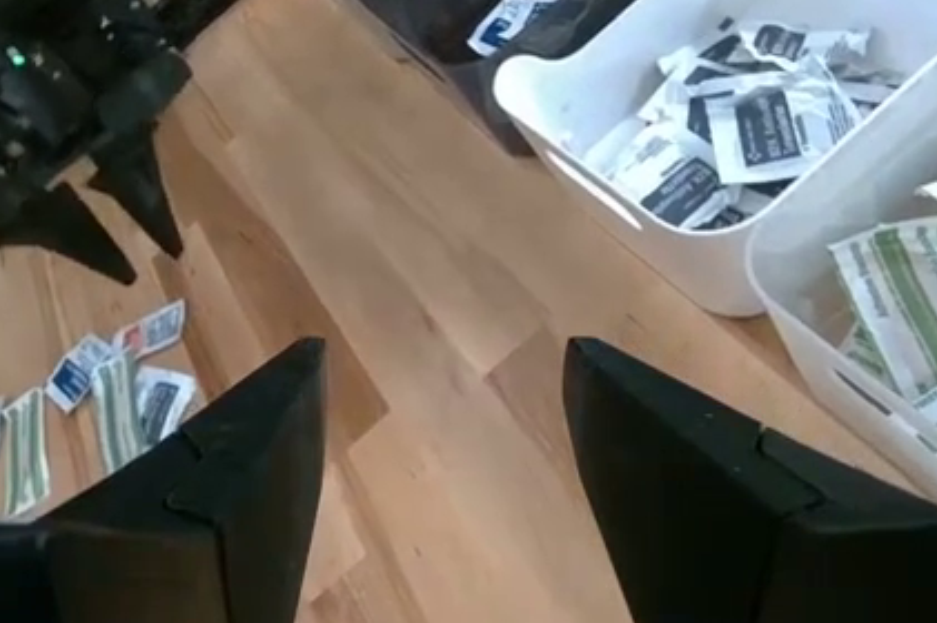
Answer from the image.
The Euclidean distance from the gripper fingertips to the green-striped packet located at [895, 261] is 0.203 metres.
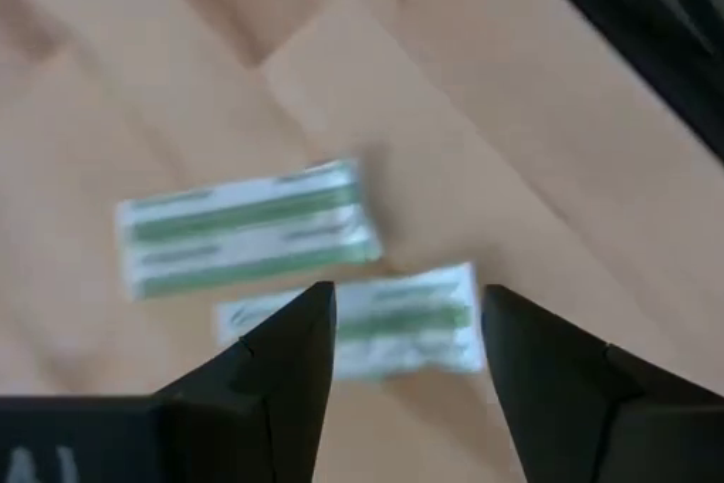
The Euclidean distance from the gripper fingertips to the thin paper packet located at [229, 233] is 0.085 metres.
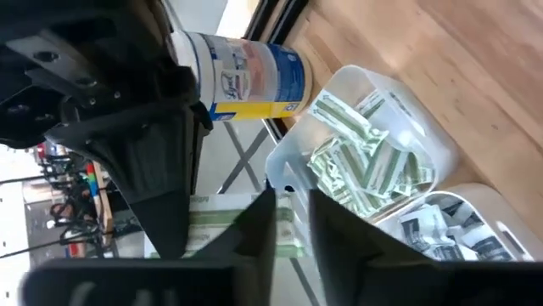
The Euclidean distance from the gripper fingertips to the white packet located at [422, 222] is 0.211 metres.
